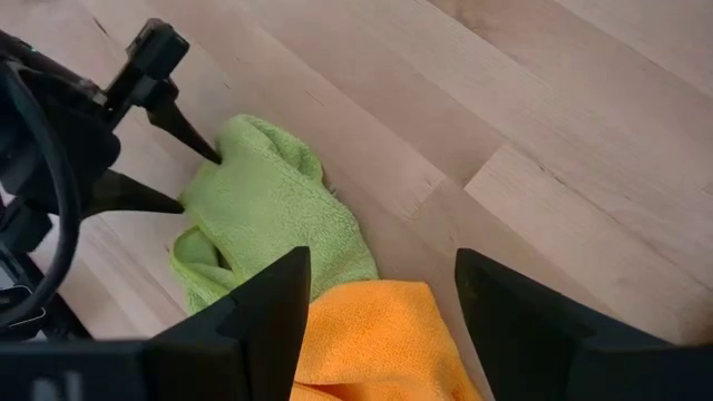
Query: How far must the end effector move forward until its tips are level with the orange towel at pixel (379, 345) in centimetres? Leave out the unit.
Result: 9.1
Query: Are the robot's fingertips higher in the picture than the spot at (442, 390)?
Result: yes
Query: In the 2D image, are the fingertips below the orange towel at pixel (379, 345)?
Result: no
